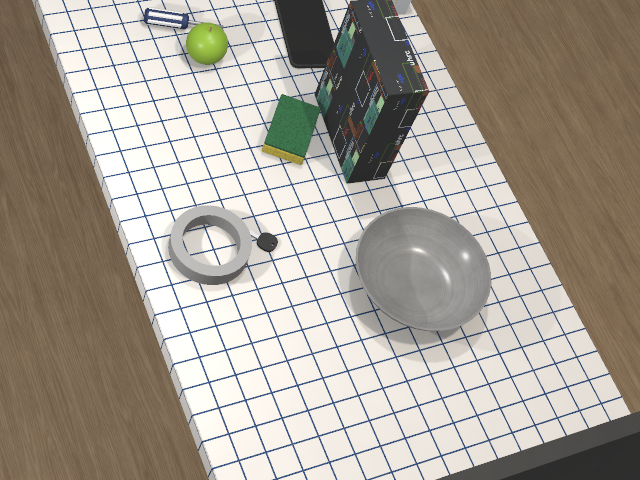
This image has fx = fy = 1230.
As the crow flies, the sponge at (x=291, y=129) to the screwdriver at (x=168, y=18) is twenty-five centimetres.
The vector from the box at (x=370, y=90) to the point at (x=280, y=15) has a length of thirty-one centimetres.
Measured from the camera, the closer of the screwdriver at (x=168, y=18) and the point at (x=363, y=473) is the point at (x=363, y=473).
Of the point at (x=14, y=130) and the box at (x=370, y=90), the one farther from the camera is the point at (x=14, y=130).
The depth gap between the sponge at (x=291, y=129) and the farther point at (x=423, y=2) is one hundred sixteen centimetres.
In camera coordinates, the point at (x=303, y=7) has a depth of one hundred eighty-five centimetres.
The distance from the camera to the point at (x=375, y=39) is one hundred fifty-nine centimetres.
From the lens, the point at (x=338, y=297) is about one hundred sixty-two centimetres away.
